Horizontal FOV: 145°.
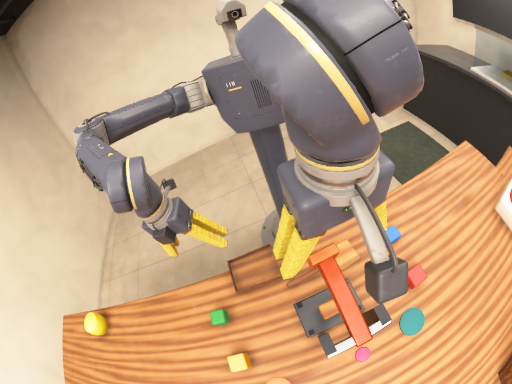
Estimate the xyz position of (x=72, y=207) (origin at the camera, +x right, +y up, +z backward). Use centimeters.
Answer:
(-231.9, -19.6, -181.2)

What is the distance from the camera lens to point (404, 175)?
163.0cm

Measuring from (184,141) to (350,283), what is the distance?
2.760 meters

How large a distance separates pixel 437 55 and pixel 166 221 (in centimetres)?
297.4

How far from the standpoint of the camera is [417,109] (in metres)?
2.046

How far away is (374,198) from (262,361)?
23.25 inches

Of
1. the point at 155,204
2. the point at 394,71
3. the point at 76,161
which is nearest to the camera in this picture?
the point at 394,71

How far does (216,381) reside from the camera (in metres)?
0.431

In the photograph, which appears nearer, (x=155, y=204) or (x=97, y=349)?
(x=155, y=204)

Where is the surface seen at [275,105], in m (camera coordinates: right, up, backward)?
(0.075, 0.334, -0.731)

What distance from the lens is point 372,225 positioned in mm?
117

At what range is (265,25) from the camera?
0.064 metres

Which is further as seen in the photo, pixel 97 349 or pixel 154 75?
pixel 154 75

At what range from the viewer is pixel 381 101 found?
69 mm

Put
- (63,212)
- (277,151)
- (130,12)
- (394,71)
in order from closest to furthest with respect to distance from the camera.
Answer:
(394,71), (277,151), (130,12), (63,212)

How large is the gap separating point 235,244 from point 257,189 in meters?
0.629

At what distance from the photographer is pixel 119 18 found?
1.310m

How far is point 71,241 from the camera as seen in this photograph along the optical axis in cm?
161.4

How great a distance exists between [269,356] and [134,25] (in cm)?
295.5

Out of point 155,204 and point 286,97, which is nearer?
point 286,97

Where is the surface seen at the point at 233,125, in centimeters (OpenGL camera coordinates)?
(-9.3, 27.6, -80.6)

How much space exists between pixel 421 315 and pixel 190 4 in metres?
3.013

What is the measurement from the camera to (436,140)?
176.7 centimetres
